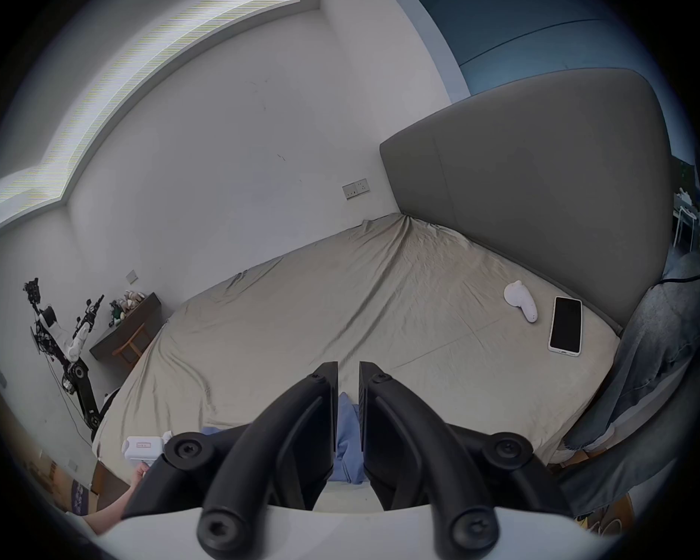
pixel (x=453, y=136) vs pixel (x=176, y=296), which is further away pixel (x=176, y=296)
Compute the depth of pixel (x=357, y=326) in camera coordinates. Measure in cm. 56.5 cm
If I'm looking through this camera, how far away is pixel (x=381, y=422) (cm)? 7.0 cm
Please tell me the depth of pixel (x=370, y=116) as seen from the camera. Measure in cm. 116.8 cm
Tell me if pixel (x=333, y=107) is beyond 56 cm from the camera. yes
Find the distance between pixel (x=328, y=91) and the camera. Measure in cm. 105.0 cm
